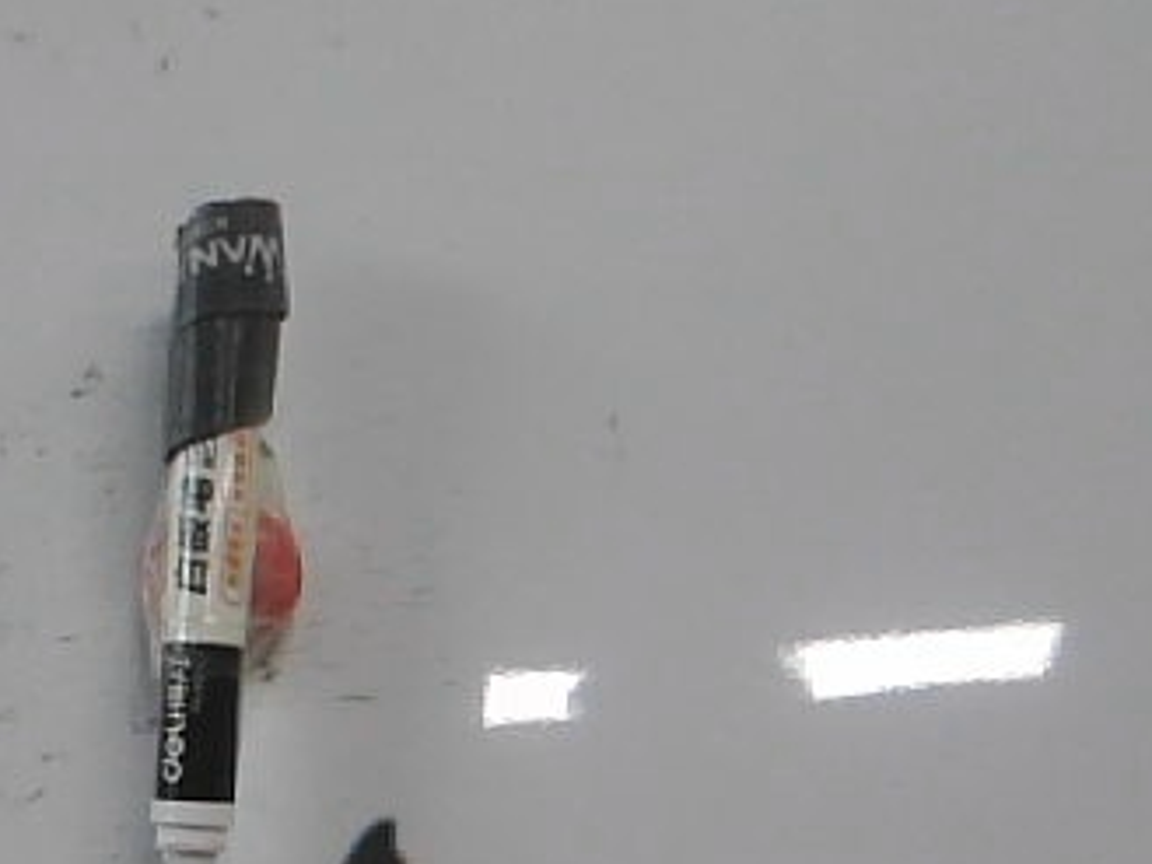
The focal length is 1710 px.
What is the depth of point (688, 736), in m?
0.324
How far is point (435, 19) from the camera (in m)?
0.338
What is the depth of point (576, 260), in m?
0.333
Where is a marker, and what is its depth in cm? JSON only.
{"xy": [232, 302], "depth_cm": 30.4}
